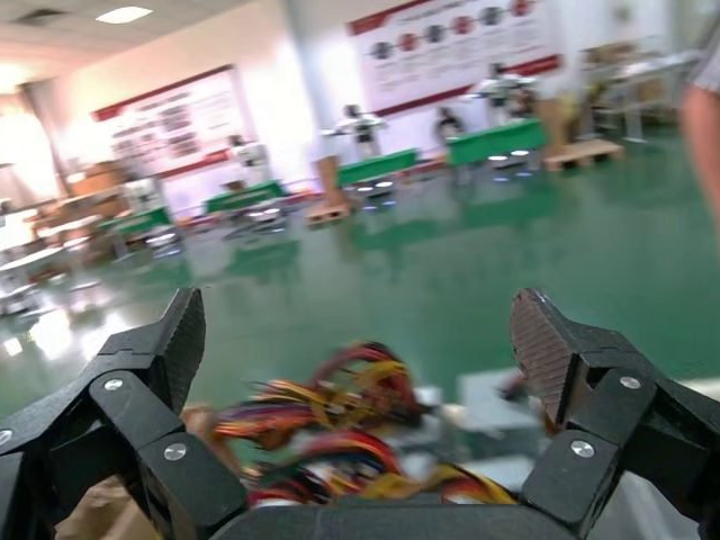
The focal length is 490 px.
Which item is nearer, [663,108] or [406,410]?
[406,410]

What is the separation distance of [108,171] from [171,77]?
155.9 centimetres

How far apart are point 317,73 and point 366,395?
629.6 centimetres

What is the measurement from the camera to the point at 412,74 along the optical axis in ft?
20.47

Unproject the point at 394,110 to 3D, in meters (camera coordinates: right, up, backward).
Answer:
(0.424, 2.036, -6.351)

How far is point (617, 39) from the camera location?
245.60 inches

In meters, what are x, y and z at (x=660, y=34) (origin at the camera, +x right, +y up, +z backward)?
(3.605, 2.837, -6.173)

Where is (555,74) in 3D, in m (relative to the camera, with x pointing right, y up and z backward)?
(2.437, 2.453, -6.362)

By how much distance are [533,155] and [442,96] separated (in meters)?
1.47

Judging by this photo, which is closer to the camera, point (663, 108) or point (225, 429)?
point (225, 429)

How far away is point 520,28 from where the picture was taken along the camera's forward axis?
20.310 ft

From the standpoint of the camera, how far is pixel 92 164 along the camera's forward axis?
6.43m

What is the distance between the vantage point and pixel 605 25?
20.324 ft

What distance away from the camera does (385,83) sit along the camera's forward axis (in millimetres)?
6242

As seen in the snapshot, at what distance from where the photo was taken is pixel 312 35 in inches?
237.69

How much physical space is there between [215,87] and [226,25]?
742mm

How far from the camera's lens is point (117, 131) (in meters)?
6.30

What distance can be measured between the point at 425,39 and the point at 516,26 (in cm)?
112.3

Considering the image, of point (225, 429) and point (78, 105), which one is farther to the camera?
point (78, 105)

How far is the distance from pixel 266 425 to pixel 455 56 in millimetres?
6544

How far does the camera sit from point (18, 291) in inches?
198.20
